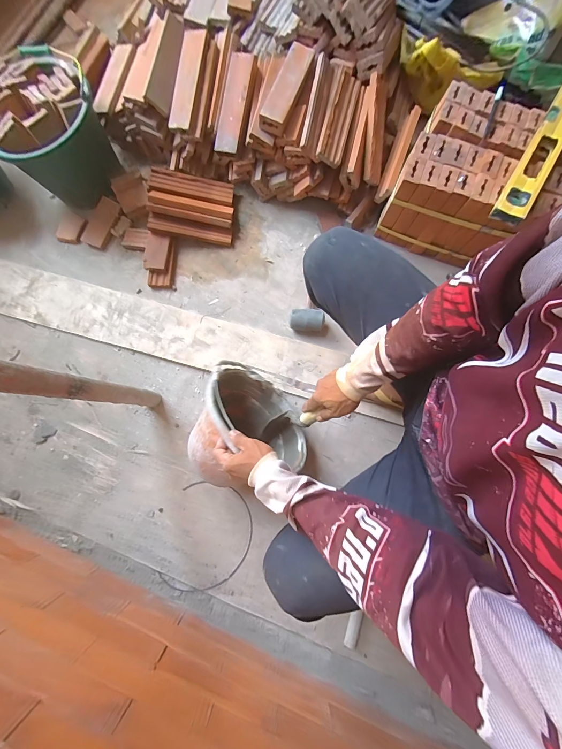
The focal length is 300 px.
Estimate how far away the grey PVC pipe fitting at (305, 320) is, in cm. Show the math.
Edge pixels: (289, 321), (325, 321)
Physical size ≈ 9.9 cm
Size in the image = 325 - 289 = 36 px
Depth = focal length * physical size / size in the image = 300 * 9.9 / 36 = 82.5 cm
